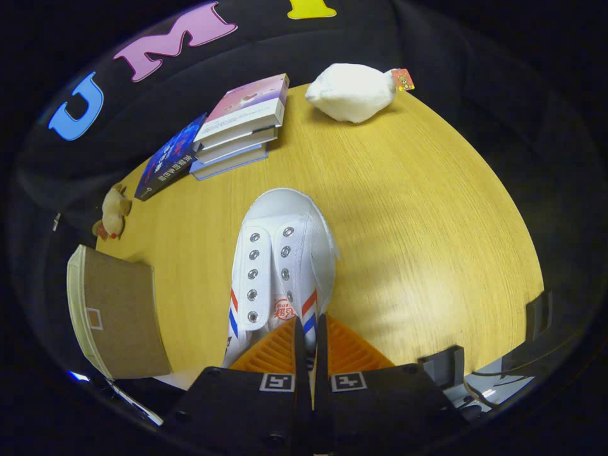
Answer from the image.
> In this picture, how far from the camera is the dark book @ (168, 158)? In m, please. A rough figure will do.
The depth is 0.38 meters.
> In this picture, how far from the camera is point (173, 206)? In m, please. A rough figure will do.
The depth is 0.40 meters.
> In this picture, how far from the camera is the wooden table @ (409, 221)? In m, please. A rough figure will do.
The depth is 0.24 meters.
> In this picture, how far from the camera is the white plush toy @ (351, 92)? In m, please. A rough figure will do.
The depth is 0.26 meters.
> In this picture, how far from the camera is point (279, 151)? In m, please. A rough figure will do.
The depth is 0.36 meters.
